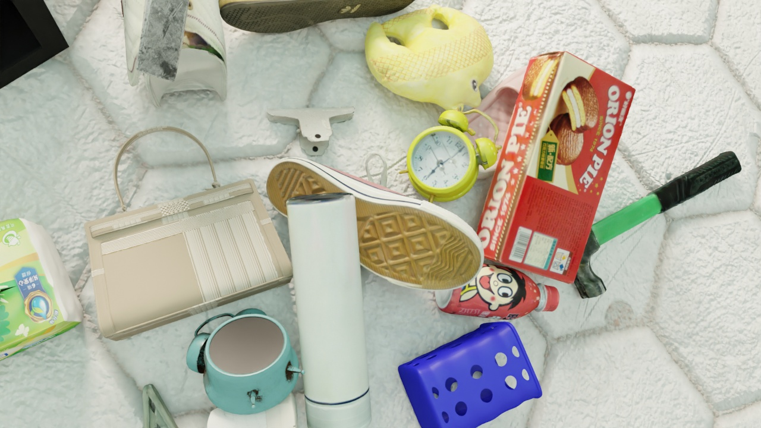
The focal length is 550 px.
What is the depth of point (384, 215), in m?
0.538
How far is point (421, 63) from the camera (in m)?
0.625
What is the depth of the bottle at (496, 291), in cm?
61.6
